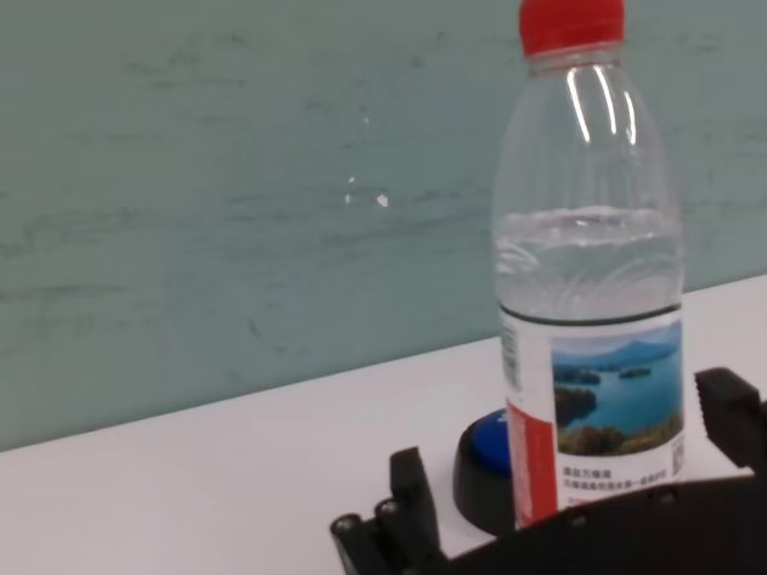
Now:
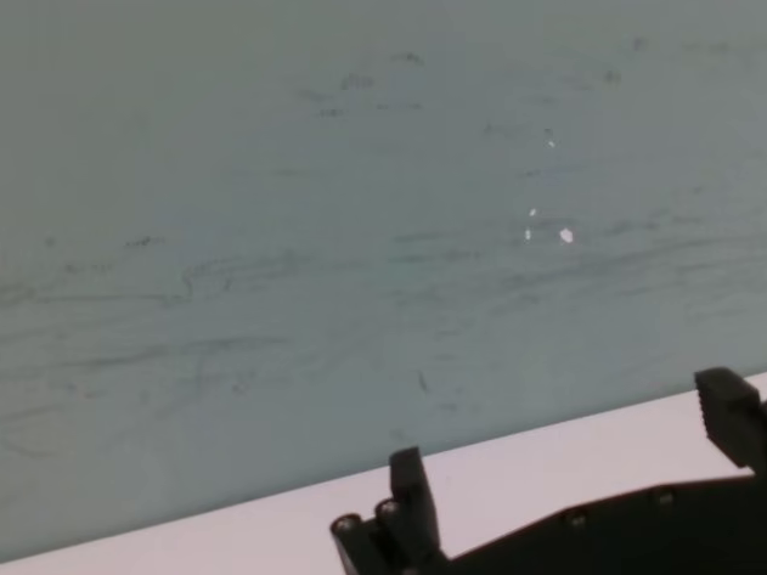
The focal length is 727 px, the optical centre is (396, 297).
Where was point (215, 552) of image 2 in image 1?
[52, 471]
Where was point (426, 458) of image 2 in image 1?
[256, 395]
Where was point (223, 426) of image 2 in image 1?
[64, 364]
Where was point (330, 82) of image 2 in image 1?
[159, 56]
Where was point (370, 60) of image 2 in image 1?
[196, 39]
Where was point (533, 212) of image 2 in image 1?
[351, 179]
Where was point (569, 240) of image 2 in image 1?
[385, 204]
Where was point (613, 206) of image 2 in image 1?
[422, 177]
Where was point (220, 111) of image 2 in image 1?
[55, 79]
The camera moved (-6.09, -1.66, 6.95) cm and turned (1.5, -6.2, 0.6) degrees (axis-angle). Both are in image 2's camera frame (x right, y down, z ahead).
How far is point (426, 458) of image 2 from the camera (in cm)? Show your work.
Same point in image 1: (256, 395)
Lens distortion: small
Without the rotation = (256, 395) rotated by (-1.5, 6.2, -0.6) degrees = (337, 414)
Parallax in x = 337 - 426 = -89 px
Pixels from centre = 337 - 396 = -59 px
Depth = (focal length * move right - pixels from centre * move ahead) / parallax = (727 * (-6.09) - (-59) * 6.95) / (-89) = (-4427.43 - (-410.05)) / (-89) = -4017.38 / (-89) = 45.1 cm
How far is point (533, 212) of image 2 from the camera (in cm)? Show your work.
Same point in image 1: (351, 179)
Lens distortion: small
Without the rotation = (351, 179) rotated by (-1.5, 6.2, -0.6) degrees = (429, 199)
Parallax in x = 429 - 533 = -104 px
Pixels from centre = 429 - 396 = 33 px
Depth = (focal length * move right - pixels from centre * move ahead) / parallax = (727 * (-6.09) - 33 * 6.95) / (-104) = (-4427.43 - 229.35) / (-104) = -4656.78 / (-104) = 44.8 cm
